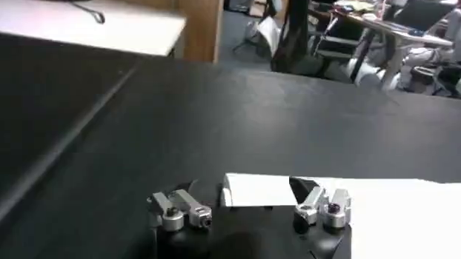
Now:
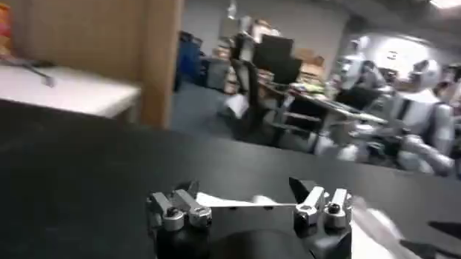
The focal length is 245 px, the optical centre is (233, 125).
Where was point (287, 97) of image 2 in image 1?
[330, 19]
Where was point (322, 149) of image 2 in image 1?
[360, 77]
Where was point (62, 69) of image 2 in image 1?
[101, 1]
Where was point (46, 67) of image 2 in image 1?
[85, 0]
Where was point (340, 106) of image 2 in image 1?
[397, 28]
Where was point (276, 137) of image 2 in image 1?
[322, 67]
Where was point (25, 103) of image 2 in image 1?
[95, 45]
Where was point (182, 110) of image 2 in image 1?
hidden
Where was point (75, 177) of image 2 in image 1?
[190, 127]
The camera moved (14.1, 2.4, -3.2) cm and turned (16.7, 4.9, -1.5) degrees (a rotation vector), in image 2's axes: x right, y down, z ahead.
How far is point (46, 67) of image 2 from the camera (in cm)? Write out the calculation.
Same point in image 1: (85, 0)
Lens distortion: small
Corrected for the turn = (85, 0) rotated by (-16.7, -4.9, 1.5) degrees = (74, 72)
Parallax in x = 74 - 46 = 28 px
Pixels from centre = 74 - 233 = -159 px
Depth = (focal length · move right - pixels from centre · move ahead) / parallax = (245 · 14.1 - (-159) · (-3.2)) / 28 = (3454.5 - 508.8) / 28 = 2945.7 / 28 = 105.2 cm
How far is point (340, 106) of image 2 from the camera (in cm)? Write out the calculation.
Same point in image 1: (397, 28)
Lens distortion: small
Corrected for the turn = (397, 28) rotated by (-16.7, -4.9, 1.5) degrees = (361, 110)
Parallax in x = 361 - 340 = 21 px
Pixels from centre = 361 - 233 = 128 px
Depth = (focal length · move right - pixels from centre · move ahead) / parallax = (245 · 14.1 - 128 · (-3.2)) / 21 = (3454.5 - (-409.6)) / 21 = 3864.1 / 21 = 184.0 cm
